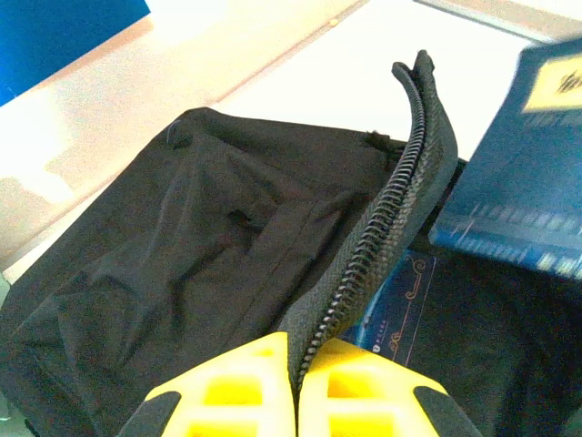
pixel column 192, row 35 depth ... 44.1 centimeters
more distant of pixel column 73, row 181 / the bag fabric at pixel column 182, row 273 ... Pixel column 73, row 181
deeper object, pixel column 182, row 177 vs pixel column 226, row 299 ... Pixel column 182, row 177
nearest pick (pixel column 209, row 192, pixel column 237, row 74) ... Pixel column 209, row 192
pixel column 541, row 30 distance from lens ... 45.9 centimeters
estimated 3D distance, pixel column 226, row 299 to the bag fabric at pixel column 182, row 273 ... 4.2 centimeters
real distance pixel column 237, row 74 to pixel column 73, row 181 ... 26.6 centimeters
